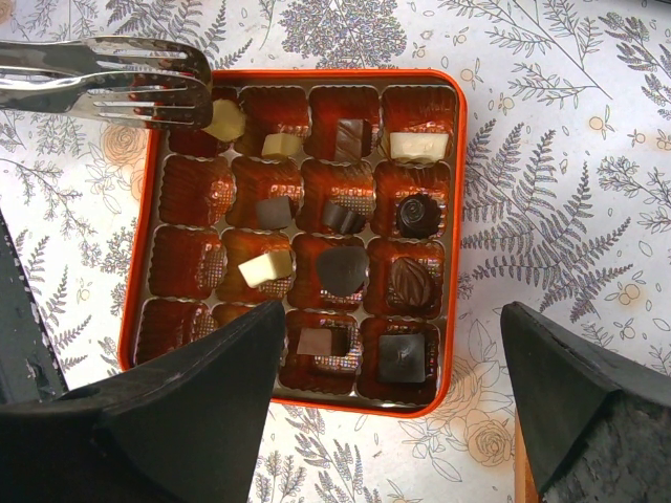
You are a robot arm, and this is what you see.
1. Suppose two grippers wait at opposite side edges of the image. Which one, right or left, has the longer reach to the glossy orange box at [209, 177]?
right
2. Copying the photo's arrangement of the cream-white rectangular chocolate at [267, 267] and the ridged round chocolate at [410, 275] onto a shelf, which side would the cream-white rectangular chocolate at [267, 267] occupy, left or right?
left
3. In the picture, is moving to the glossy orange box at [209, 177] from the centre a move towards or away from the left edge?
towards
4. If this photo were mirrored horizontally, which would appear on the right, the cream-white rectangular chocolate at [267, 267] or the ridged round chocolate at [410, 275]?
the cream-white rectangular chocolate
